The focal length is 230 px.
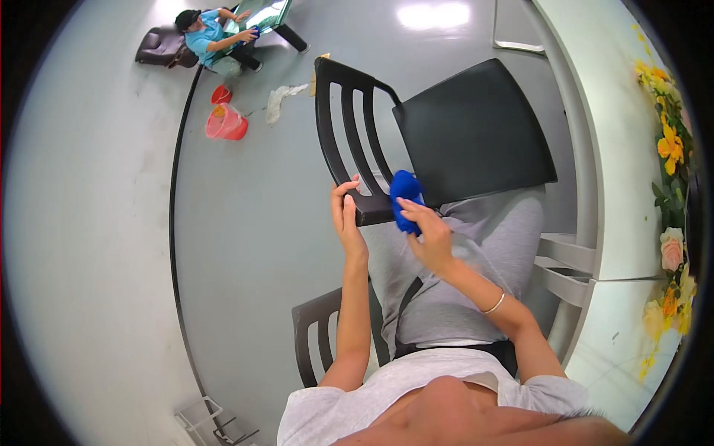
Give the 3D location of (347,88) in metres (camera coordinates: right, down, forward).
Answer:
(-0.013, -0.309, 0.452)

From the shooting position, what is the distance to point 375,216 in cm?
38.6

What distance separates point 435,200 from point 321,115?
0.373 meters

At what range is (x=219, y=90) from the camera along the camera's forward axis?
1.409 metres

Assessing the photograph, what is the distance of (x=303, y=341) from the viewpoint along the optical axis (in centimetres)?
43.3

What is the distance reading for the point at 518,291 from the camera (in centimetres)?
42.6

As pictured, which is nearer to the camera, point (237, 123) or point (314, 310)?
point (314, 310)

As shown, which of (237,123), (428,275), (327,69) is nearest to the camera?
(327,69)

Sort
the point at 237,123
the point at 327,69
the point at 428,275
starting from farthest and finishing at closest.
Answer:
the point at 237,123, the point at 428,275, the point at 327,69

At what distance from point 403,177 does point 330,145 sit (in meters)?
0.153

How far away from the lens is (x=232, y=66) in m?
1.200

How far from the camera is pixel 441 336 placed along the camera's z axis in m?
0.392

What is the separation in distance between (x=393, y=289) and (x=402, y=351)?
0.163 meters

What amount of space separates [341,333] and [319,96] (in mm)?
467

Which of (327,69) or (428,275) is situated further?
(428,275)

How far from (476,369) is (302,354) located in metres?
0.354

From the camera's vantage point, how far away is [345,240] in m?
0.370

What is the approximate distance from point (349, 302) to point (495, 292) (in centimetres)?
26.8

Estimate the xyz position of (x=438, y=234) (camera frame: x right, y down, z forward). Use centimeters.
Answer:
(14.1, 1.5, 36.3)

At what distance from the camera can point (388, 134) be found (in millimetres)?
1258

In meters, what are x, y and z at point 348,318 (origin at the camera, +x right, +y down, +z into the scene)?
(-0.009, 0.171, 0.395)

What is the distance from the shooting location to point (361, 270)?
0.389 metres

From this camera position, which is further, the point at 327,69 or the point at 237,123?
the point at 237,123
